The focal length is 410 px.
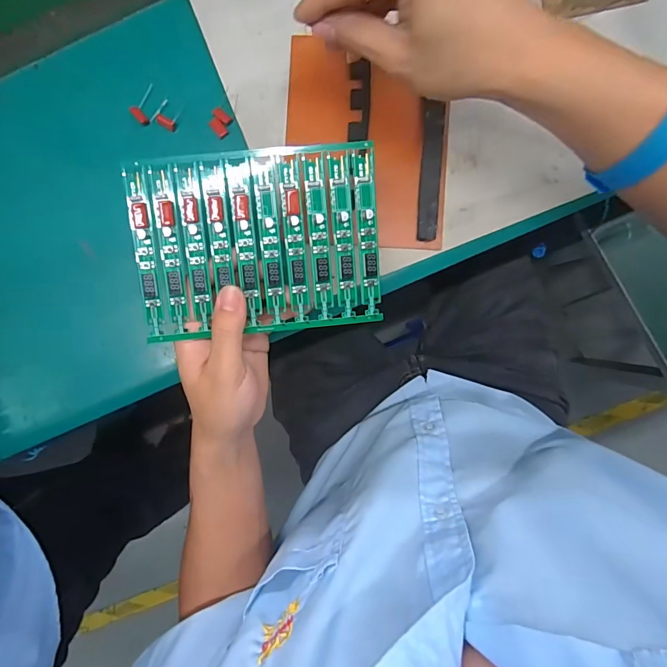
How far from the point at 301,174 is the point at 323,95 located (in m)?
0.113

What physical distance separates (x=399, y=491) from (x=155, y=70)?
15.90 inches

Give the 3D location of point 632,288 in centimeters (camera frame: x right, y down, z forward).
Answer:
(41.1, -6.6, 61.8)

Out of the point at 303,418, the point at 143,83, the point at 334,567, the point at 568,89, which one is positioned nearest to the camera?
the point at 568,89

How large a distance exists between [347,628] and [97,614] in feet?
3.782

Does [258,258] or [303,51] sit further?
[303,51]

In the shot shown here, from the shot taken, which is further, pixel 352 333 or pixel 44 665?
pixel 352 333

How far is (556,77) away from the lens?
0.233m

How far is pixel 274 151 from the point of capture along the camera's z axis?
0.878 ft

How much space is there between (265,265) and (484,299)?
0.389 meters

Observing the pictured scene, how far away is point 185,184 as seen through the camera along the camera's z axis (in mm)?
259

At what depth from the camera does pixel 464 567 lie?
256 millimetres

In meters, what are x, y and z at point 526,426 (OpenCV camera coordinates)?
(0.196, 0.095, 0.452)

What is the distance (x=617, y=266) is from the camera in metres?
0.620

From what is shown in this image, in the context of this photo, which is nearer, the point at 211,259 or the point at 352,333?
the point at 211,259

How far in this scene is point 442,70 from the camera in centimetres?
23.2

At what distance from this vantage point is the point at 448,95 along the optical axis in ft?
0.796

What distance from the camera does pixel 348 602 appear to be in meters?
0.257

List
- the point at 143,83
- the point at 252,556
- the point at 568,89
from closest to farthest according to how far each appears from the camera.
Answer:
the point at 568,89 < the point at 143,83 < the point at 252,556

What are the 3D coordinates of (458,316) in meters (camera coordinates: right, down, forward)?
(0.173, -0.026, 0.601)

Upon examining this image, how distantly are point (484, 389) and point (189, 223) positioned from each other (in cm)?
38.4

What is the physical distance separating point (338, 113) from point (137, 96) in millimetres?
170

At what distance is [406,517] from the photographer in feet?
1.057
